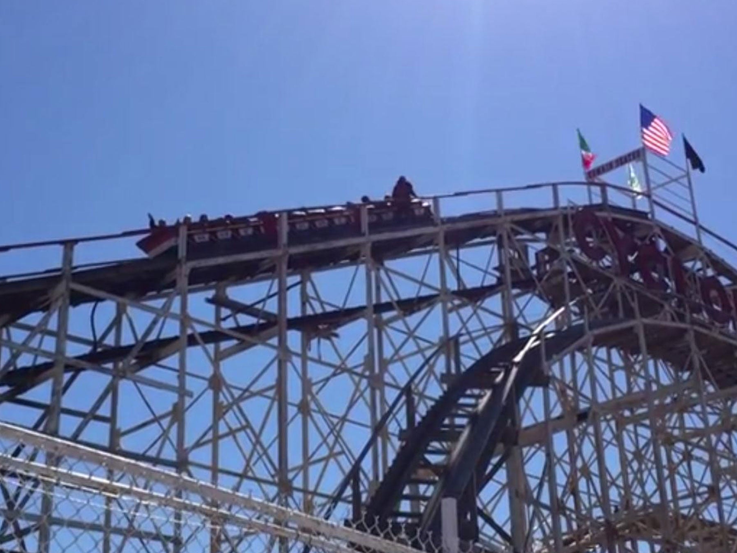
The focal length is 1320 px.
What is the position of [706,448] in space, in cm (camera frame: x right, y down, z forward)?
(490, 250, 1909)

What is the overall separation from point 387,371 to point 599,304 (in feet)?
13.4

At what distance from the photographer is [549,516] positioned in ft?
55.5

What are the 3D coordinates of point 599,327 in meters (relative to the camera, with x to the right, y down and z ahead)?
(3.18, 0.70, 18.14)

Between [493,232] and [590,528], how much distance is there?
4346mm

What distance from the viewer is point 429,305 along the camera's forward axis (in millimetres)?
18174

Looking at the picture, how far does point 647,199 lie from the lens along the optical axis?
69.0ft

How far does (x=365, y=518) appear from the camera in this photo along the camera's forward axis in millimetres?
13170

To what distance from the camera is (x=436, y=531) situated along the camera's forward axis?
12.5m

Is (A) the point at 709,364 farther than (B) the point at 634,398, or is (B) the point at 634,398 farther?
(A) the point at 709,364

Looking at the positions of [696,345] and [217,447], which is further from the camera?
[696,345]

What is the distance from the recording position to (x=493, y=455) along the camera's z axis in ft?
51.2

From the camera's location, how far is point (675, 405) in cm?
1912

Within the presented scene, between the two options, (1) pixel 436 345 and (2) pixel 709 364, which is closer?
(1) pixel 436 345

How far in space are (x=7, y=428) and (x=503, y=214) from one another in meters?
15.4

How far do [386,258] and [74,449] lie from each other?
14.3 meters

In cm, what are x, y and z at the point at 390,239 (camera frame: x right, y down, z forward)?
(29, -49, 1744)

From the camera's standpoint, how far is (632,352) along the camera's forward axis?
825 inches

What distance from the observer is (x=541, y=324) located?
58.1ft

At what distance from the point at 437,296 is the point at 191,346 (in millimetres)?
3598

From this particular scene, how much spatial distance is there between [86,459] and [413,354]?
1418cm
